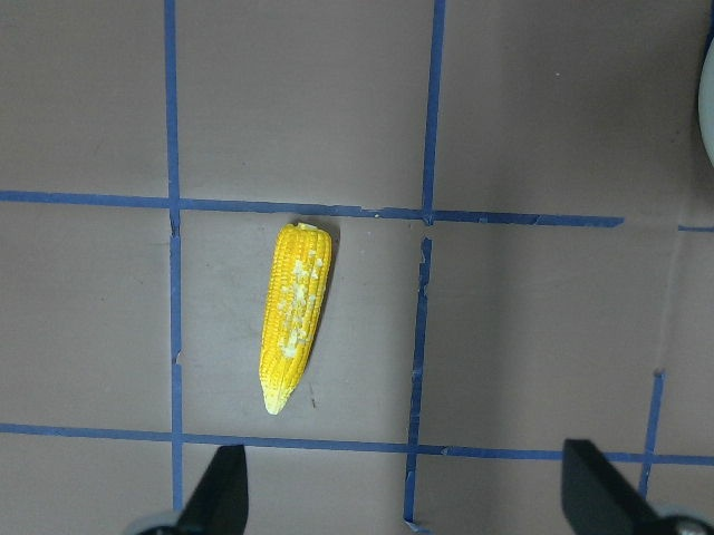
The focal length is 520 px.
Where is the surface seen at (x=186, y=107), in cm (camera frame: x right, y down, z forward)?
(-15.7, -14.7, 46.9)

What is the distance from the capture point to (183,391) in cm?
51.8

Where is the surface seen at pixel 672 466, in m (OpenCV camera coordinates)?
(0.319, 0.201, 0.526)

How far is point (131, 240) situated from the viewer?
19.34 inches

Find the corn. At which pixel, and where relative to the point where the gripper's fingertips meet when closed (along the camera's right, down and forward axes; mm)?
(293, 315), offset (-71, -16, 299)

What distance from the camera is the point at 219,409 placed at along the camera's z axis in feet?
1.71

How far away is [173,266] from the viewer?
496 millimetres

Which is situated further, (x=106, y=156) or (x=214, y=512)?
(x=106, y=156)

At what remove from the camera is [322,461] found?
0.53m

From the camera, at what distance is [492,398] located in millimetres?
515

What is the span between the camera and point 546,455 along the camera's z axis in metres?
0.53

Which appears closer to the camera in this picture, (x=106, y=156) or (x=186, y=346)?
(x=106, y=156)

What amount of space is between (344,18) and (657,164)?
0.31 metres

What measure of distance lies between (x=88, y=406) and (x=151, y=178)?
0.24m

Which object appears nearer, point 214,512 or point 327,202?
point 214,512

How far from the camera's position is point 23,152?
47.7cm

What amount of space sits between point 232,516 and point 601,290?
0.45 metres

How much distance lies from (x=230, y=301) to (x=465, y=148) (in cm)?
26.5
